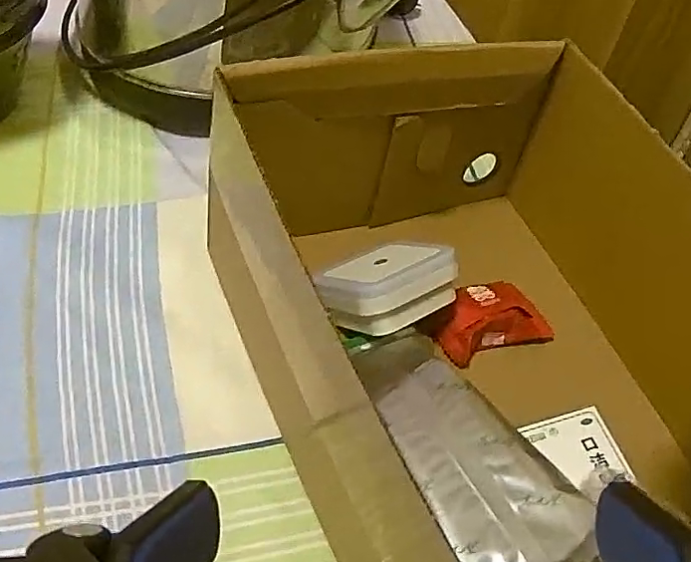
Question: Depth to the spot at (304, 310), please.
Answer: Roughly 265 millimeters.

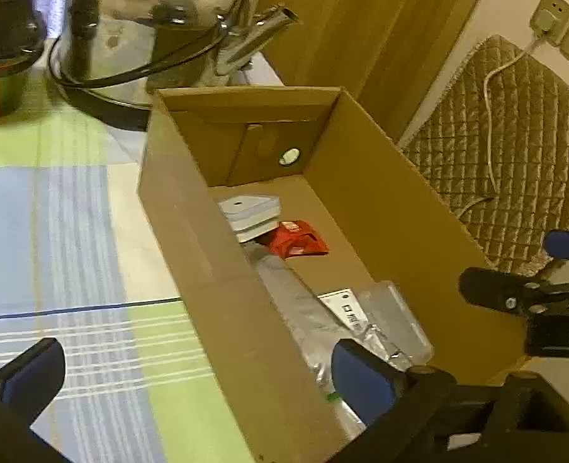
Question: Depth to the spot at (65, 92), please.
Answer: Roughly 510 millimeters.

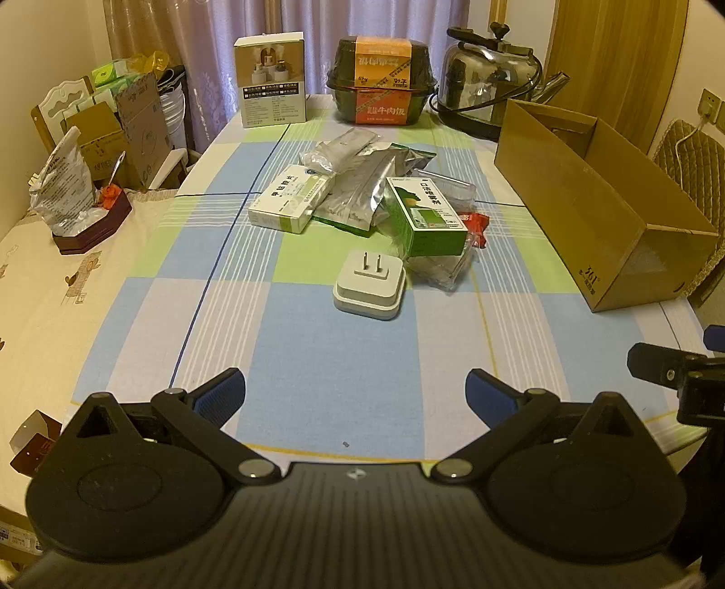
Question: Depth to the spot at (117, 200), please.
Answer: Roughly 821 millimeters.

